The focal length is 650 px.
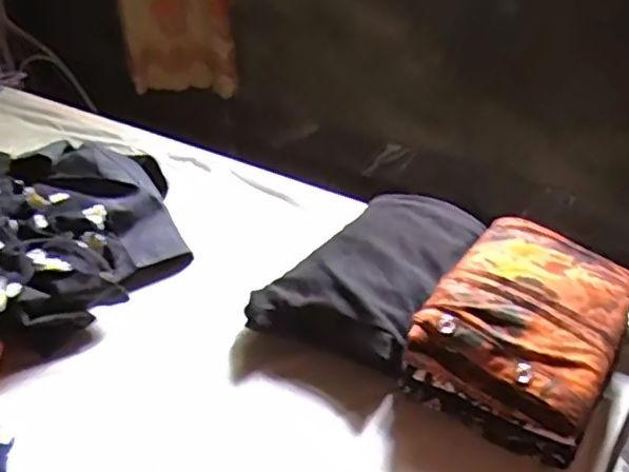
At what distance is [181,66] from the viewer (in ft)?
7.79

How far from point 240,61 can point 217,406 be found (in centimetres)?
211.9

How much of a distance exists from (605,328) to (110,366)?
472 mm

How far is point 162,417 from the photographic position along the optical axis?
588 mm

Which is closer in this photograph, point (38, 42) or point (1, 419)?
point (1, 419)

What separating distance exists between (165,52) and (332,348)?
1.96 metres

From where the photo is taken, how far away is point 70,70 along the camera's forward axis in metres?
2.51

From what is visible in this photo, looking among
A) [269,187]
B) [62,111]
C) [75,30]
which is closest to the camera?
[269,187]

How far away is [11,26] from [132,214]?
77.68 inches

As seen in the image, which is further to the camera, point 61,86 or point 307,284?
point 61,86

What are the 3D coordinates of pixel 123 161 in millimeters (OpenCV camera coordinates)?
(-254, -99, 865)

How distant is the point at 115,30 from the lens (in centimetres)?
229.6

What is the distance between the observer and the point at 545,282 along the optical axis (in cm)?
61.8

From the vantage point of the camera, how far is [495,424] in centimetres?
54.7

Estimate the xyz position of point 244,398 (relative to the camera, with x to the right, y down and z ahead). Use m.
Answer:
(-0.064, 0.150, 0.598)

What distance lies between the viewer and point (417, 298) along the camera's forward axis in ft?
2.08

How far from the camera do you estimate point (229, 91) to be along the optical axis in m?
2.40

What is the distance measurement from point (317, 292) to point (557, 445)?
0.817 ft

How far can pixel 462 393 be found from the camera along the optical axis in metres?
0.55

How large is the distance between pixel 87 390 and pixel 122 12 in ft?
6.27

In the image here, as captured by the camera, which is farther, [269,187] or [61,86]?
[61,86]

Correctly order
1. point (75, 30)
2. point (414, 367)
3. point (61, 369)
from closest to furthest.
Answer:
point (414, 367) < point (61, 369) < point (75, 30)

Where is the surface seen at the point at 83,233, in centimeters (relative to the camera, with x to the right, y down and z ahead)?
(-25.7, -0.3, 72.4)
